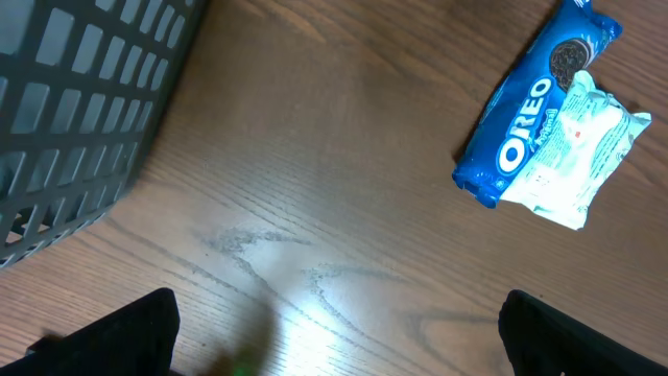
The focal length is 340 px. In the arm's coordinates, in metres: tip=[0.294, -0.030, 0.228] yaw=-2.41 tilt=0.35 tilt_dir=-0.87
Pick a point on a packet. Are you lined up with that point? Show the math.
Packet: at (518, 119)
Where the gripper would land: (331, 197)
Offset right in the image: about 0.159 m
Offset up in the image: about 0.075 m
Image right, in the arm's axes = (cos(yaw), sin(yaw)) = (cos(-2.41), sin(-2.41)) = (-0.744, -0.668)
Image up, in the arm's axes = (-sin(yaw), cos(yaw)) = (0.668, -0.744)
Move = offset right * image right + offset up * image up = 0.159 * (-0.744, -0.668) + 0.075 * (0.668, -0.744) = (-0.068, -0.162) m
Target = tip + move = (0.294, -0.030) + (-0.068, -0.162) = (0.226, -0.192) m
Distance to move = sqrt((-0.068)^2 + (-0.162)^2) = 0.176 m
Lined up (within 0.02 m)? 0.176 >= 0.02, so no
